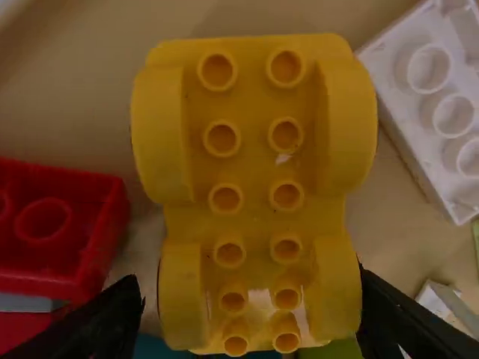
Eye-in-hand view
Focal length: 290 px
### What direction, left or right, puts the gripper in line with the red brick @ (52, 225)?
Going by the photo, left.

